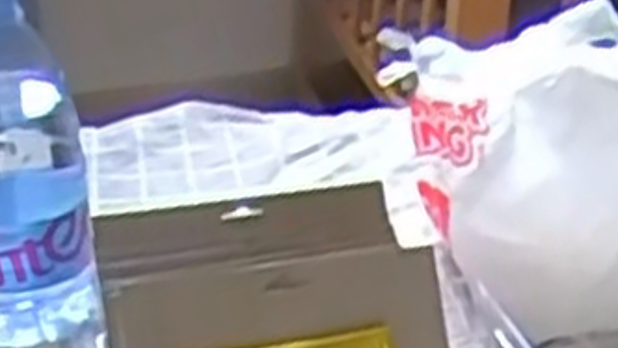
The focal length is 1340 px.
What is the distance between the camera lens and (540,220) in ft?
3.044

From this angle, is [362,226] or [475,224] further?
[475,224]

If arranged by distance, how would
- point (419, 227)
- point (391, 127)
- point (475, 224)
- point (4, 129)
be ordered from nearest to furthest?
1. point (4, 129)
2. point (475, 224)
3. point (419, 227)
4. point (391, 127)

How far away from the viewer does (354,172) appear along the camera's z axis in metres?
1.162

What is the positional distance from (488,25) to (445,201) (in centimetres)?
45.2

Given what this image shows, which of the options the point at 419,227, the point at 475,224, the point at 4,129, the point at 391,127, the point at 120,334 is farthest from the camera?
the point at 391,127

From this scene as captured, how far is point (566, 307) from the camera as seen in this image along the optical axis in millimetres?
927

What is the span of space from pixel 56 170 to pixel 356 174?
33.0cm

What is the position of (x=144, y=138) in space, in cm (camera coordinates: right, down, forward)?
(-14.4, -3.1, 117.0)

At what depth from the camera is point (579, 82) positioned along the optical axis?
91.9 centimetres

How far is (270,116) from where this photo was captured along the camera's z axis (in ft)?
4.068

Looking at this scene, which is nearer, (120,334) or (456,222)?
(120,334)

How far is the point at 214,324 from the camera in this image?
789 millimetres

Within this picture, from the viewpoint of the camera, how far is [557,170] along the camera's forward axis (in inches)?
36.07

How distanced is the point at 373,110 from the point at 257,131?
106mm

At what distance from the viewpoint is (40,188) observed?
925mm

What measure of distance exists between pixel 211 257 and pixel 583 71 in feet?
0.966

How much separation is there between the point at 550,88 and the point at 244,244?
9.57 inches

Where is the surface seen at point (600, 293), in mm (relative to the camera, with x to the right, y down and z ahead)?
(199, 81, 925)

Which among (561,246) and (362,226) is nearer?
(362,226)

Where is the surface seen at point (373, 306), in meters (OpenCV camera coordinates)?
(0.038, 0.079, 0.804)

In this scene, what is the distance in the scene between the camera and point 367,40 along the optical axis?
1.819 meters

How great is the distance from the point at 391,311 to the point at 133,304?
15.4cm
